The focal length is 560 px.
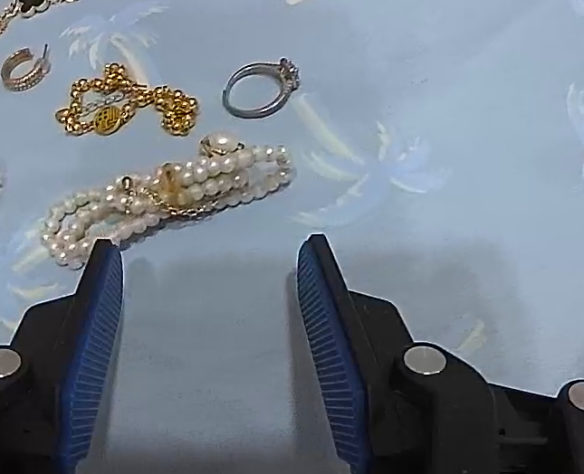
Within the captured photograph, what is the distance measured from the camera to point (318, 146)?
0.159 m

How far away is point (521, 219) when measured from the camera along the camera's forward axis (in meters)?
0.145

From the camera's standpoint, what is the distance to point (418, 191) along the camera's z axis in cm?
15.1

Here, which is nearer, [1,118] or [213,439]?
[213,439]

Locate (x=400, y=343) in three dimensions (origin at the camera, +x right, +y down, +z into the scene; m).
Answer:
(0.019, 0.018, 0.093)

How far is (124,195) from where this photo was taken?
140mm

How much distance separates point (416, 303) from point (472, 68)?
0.083 meters

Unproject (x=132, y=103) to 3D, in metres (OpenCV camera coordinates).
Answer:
(-0.050, -0.042, 0.168)

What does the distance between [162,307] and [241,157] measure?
0.044m

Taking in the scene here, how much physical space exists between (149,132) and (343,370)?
0.343ft

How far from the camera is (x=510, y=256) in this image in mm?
140

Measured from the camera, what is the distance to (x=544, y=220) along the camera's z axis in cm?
14.4

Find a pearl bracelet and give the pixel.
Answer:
(170,194)

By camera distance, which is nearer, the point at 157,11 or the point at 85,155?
the point at 85,155

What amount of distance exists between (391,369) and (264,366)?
0.163 feet

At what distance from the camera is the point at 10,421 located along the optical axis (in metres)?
0.070

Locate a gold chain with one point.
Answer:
[125,103]

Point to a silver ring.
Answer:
(261, 85)

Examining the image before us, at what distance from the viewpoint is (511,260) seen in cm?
13.9

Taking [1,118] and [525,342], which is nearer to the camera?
[525,342]
